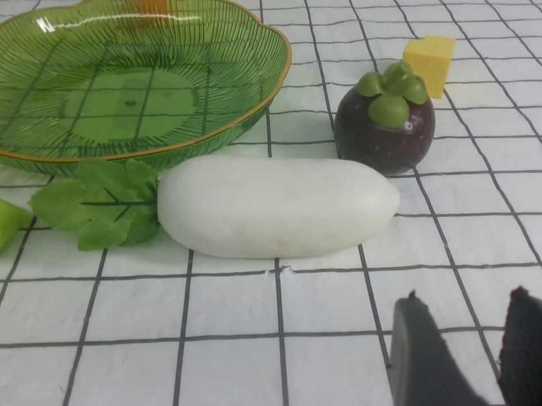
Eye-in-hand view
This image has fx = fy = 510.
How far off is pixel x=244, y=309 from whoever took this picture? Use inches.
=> Approximately 10.2 in.
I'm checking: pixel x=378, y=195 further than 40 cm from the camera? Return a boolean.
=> False
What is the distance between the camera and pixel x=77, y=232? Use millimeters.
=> The depth is 301 mm.
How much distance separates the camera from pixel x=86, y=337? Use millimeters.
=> It's about 248 mm away.
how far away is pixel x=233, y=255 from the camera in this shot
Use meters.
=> It's roughly 0.278 m from the lens.
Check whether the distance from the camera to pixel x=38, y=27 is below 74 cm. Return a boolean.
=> True
